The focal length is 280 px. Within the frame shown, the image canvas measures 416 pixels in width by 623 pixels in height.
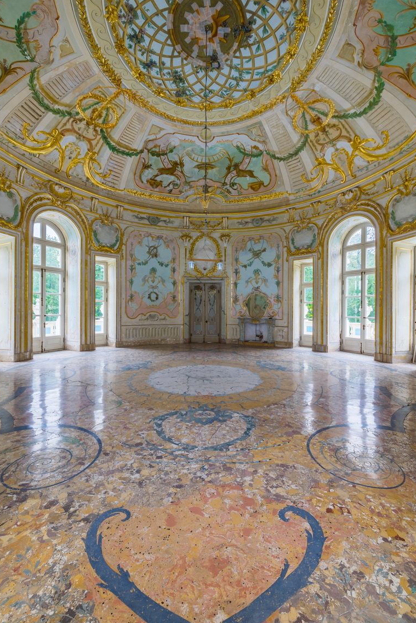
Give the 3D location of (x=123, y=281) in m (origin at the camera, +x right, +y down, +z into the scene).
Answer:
(-3.06, -1.06, 9.95)

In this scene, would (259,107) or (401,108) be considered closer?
(401,108)

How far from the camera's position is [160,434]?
10.0ft

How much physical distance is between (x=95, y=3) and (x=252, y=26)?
311 cm

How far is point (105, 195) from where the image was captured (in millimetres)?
9330

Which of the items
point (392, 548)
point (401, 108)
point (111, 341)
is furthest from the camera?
point (111, 341)

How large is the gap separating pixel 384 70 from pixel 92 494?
8791mm

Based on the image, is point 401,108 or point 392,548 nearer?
point 392,548

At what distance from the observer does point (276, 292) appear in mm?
10459

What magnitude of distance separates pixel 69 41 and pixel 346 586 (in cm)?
884

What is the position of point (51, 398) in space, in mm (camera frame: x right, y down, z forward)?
(-2378, 1315, 4201)

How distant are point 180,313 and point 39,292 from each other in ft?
16.2

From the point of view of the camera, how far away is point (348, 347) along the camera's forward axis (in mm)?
9331

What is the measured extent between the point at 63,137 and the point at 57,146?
28 cm

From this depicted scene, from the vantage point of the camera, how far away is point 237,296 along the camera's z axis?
1106 cm

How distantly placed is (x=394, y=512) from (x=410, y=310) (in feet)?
23.7

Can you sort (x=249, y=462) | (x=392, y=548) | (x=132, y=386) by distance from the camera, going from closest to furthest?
1. (x=392, y=548)
2. (x=249, y=462)
3. (x=132, y=386)

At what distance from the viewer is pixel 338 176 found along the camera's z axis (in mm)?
8672

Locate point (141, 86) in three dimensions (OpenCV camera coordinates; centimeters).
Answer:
(-170, -568, 695)

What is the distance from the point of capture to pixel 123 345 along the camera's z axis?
9.97 m

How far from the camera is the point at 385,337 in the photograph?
7.64 meters

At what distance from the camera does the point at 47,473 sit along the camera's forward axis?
2300mm

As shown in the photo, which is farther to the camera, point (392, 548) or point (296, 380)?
point (296, 380)
